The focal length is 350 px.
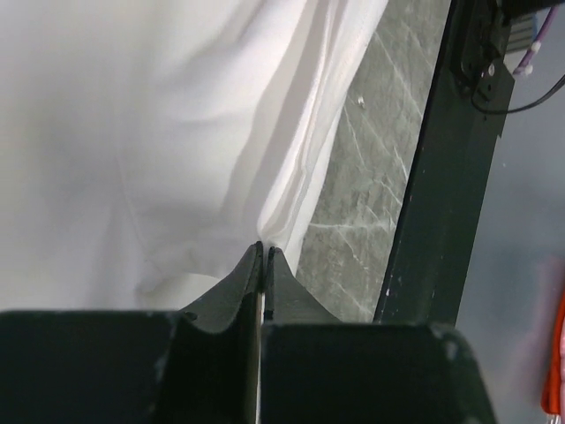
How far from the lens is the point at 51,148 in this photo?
0.139 metres

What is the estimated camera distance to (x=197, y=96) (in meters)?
0.159

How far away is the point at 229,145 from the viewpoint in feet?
0.547

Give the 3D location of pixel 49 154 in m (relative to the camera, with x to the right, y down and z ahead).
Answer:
(-0.094, -0.024, 0.139)

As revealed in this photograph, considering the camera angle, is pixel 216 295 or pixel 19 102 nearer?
pixel 216 295

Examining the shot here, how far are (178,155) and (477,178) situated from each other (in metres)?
0.298

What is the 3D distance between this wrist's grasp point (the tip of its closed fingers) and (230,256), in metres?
0.024

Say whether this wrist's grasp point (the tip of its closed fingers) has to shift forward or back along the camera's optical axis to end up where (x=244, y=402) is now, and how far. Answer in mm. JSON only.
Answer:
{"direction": "back", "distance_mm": 78}

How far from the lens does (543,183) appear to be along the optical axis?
17.36 inches

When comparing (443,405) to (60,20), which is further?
(60,20)

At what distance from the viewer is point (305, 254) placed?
0.225 m

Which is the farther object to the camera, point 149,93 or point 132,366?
point 149,93

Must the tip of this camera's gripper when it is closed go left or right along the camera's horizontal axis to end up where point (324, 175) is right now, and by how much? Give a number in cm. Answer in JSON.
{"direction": "right", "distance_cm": 3.4}

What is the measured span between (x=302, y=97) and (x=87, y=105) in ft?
0.314

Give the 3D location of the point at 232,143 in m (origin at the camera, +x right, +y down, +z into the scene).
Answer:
(-0.024, -0.034, 0.167)

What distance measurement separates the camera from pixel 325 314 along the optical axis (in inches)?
3.13

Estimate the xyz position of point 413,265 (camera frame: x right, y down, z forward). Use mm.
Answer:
(112, 43, 292)

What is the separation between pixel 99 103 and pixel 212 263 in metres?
0.086

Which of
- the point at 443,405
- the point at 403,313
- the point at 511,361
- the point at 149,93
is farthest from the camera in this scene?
the point at 511,361

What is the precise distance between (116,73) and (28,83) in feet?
0.106

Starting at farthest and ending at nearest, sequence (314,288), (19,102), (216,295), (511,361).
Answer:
(511,361)
(314,288)
(19,102)
(216,295)

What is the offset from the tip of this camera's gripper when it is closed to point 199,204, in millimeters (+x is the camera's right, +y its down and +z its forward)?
(-33, -22, 15)

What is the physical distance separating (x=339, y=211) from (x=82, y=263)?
0.157 metres

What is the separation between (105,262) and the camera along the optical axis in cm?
15.1

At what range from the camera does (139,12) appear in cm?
14.6

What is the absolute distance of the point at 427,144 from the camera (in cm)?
28.7

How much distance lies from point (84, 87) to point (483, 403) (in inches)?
6.50
